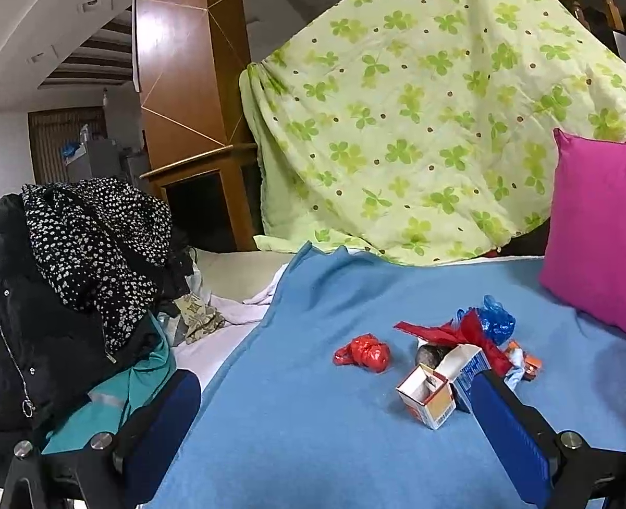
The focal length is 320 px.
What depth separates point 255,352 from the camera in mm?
637

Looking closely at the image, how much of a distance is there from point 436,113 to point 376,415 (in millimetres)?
1025

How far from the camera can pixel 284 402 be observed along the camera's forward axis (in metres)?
0.478

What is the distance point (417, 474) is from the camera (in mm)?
303

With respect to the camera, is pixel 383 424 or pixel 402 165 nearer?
pixel 383 424

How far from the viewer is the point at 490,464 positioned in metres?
0.278

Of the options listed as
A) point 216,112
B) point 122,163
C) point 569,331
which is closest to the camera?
point 569,331

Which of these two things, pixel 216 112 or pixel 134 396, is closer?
pixel 134 396

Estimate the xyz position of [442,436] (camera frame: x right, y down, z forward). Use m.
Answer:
(0.169, 0.237, 0.347)

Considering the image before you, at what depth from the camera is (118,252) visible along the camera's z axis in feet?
2.192

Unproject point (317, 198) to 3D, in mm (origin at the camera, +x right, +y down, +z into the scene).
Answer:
(14, -207, 1185)

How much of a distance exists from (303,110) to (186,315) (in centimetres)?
83.6

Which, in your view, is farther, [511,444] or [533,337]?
[533,337]

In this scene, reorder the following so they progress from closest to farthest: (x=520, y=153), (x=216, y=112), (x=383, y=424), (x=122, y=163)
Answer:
(x=383, y=424) < (x=520, y=153) < (x=216, y=112) < (x=122, y=163)

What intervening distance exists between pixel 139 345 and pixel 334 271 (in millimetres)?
505

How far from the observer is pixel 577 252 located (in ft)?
1.559

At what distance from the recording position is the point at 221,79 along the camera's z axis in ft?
3.336

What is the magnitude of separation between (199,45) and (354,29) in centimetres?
58.7

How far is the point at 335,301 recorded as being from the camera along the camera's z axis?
0.771 m

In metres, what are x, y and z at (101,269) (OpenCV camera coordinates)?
(-0.463, 0.023, 0.591)

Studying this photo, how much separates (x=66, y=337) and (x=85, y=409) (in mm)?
136

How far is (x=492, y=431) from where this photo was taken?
0.082 meters

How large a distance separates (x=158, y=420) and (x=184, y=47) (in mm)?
1301
